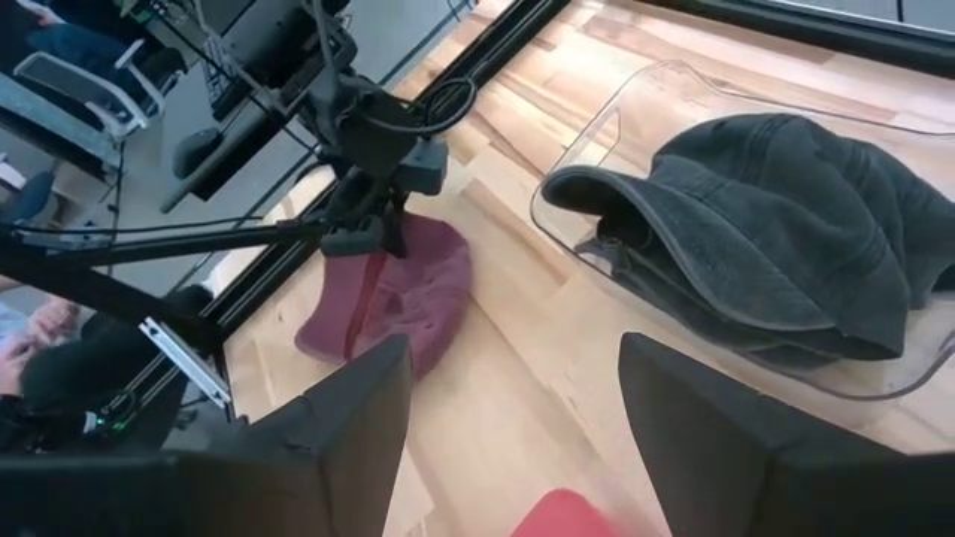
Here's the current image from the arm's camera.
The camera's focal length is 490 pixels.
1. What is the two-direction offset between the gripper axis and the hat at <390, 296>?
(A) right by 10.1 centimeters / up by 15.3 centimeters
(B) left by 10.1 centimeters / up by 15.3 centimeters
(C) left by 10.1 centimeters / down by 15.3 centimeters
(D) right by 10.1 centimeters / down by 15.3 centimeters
(C)
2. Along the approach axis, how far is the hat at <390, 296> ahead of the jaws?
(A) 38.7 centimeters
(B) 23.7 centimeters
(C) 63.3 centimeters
(A)
